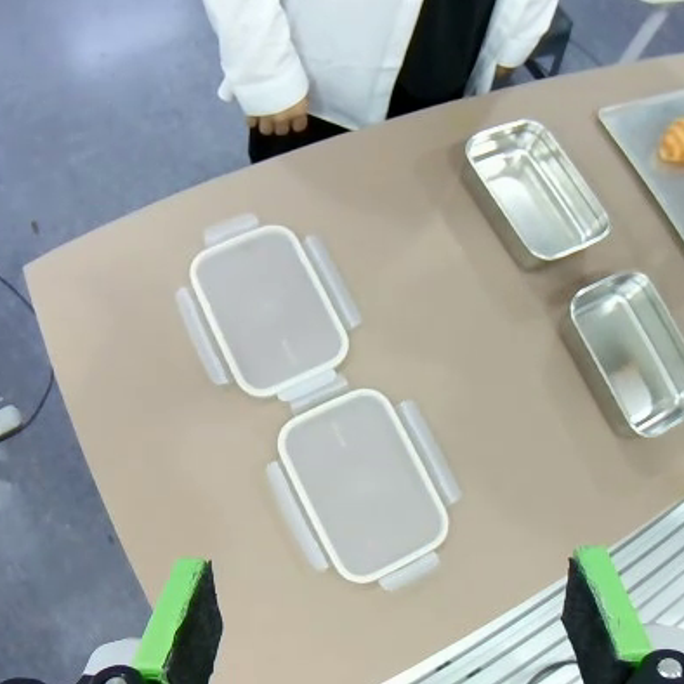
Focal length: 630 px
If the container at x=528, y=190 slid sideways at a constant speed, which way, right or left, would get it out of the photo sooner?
right
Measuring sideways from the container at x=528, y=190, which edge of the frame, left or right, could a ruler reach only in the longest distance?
left
